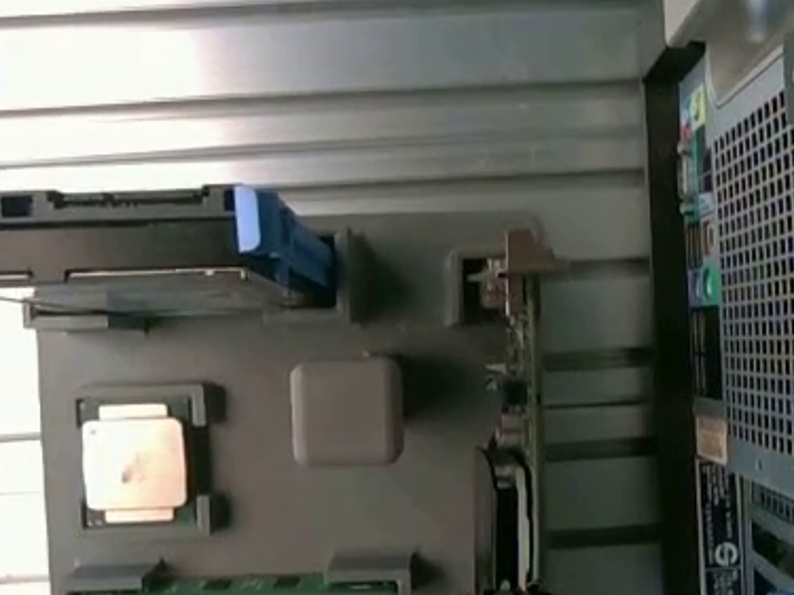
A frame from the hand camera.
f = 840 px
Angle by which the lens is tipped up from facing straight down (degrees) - 6°
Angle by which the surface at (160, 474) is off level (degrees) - 1°
